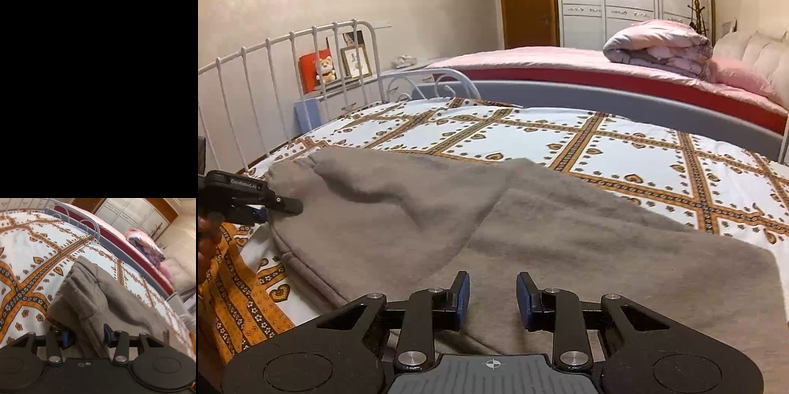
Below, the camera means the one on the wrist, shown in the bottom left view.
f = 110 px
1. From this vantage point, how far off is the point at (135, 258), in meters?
about 1.159 meters
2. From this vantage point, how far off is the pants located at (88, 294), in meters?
about 0.125 meters
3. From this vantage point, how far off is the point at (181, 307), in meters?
about 1.103 meters
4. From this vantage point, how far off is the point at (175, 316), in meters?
about 0.704 meters
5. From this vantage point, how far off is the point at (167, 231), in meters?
about 2.859 meters
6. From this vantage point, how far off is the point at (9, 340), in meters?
about 0.090 meters
